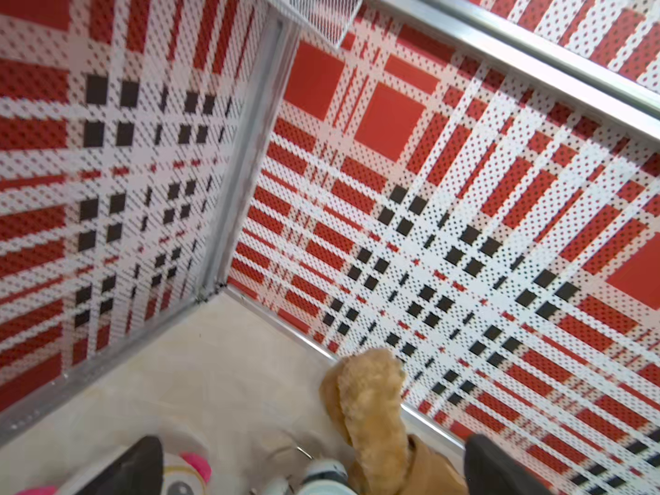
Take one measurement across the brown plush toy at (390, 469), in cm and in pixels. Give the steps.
True size ≈ 9.1 cm
Edges: (354, 490), (430, 448)
Size in the image = √((430 - 354)² + (490 - 448)²) = 87 px
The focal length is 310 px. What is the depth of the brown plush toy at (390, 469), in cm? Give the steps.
Depth = focal length · true size / size in the image = 310 · 9.1 / 87 = 32.4 cm
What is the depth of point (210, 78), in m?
0.351
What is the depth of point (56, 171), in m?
0.253
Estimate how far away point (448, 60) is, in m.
0.367
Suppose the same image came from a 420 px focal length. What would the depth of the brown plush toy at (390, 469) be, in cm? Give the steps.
Depth = focal length · true size / size in the image = 420 · 9.1 / 87 = 43.9 cm
